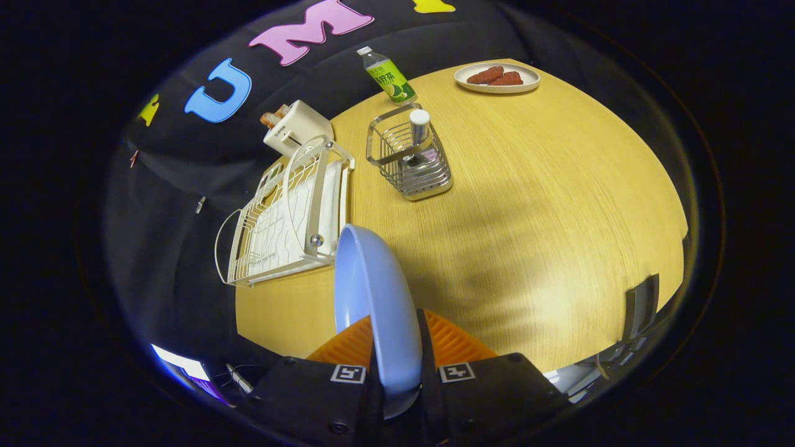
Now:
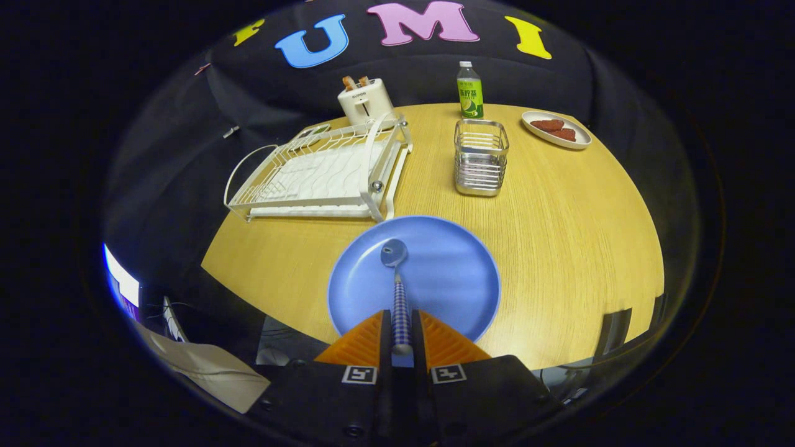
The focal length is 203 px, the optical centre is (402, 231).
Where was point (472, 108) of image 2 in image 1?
[398, 91]
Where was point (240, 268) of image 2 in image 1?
[264, 329]
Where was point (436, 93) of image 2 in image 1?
[363, 87]
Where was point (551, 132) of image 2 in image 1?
[493, 82]
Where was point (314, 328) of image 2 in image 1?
hidden
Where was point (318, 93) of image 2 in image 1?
[255, 136]
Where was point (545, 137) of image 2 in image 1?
[488, 90]
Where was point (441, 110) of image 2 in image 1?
[374, 103]
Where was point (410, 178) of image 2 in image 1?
[360, 198]
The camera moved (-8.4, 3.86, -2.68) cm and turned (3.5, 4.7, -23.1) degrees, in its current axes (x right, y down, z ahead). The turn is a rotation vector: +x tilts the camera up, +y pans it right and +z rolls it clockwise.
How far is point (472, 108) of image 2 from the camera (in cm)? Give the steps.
In image 1: (398, 91)
Lens distortion: too large to triangulate
Depth ≈ 39.7 cm
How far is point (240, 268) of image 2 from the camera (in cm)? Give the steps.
In image 1: (264, 329)
Lens distortion: too large to triangulate
Depth ≈ 32.4 cm
